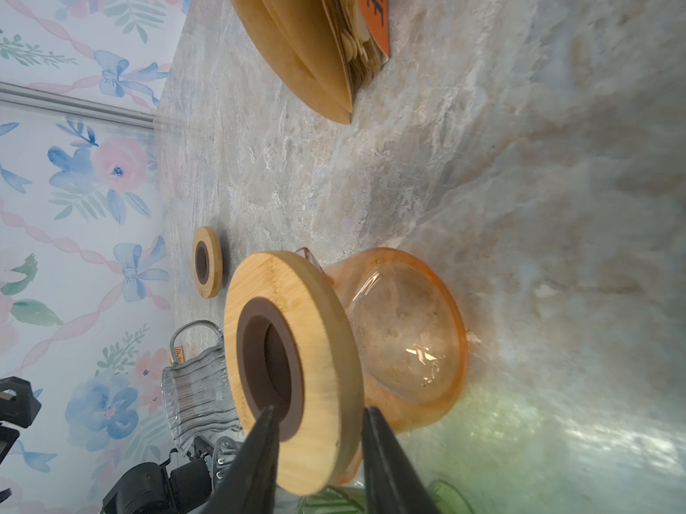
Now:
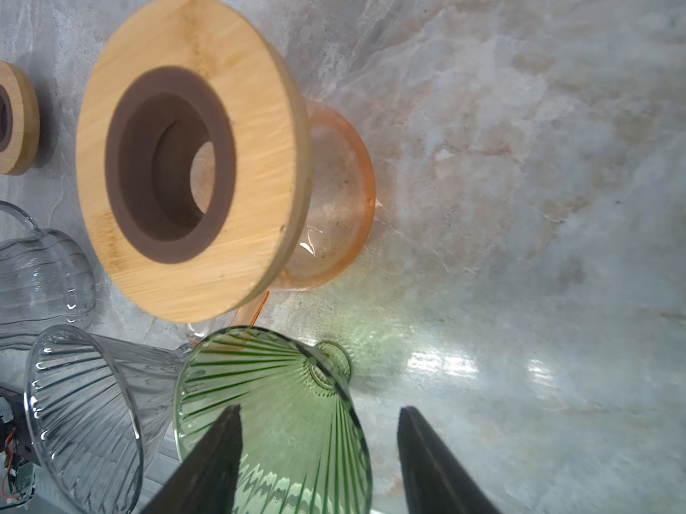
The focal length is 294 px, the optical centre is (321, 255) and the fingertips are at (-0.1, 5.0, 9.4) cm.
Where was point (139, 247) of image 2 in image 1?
[255, 418]
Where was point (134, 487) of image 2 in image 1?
out of view
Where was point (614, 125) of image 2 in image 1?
out of view
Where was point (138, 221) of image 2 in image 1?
[256, 397]
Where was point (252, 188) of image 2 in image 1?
[315, 401]
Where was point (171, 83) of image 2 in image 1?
[264, 310]
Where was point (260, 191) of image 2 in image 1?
[320, 406]
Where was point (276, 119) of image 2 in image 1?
[324, 354]
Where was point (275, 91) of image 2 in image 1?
[321, 333]
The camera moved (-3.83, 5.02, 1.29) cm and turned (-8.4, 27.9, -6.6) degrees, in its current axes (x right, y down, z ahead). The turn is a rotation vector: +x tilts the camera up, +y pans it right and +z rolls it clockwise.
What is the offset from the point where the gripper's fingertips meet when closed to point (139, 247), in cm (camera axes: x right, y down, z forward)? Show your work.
Same point in image 1: (255, 418)
Lens distortion: small, but non-square pixels can throw off triangulation
Depth ≈ 10.7 cm
Right of the camera = (x − centre x) × depth ÷ focal length = (139 − 321) × 10.7 ÷ 294 = -6.6 cm
Down from the camera = (y − centre y) × depth ÷ focal length = (247 − 255) × 10.7 ÷ 294 = -0.3 cm
From the fingertips = (right, down, depth) − fingertips = (-6.6, -0.3, 10.7) − (-0.1, 5.0, 9.4) = (-6.5, -5.3, 1.3) cm
Is that point where the fingertips would close? no
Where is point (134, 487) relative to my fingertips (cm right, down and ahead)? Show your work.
Same point in image 1: out of view, so can't triangulate
Depth ≈ 15.3 cm
Right of the camera ≈ -9.7 cm
Down from the camera ≈ 11.4 cm
From the fingertips = (right, down, depth) − fingertips = (-9.7, 11.4, 15.3) − (-0.1, 5.0, 9.4) = (-9.6, 6.4, 5.9) cm
Is that point where the fingertips would close? no
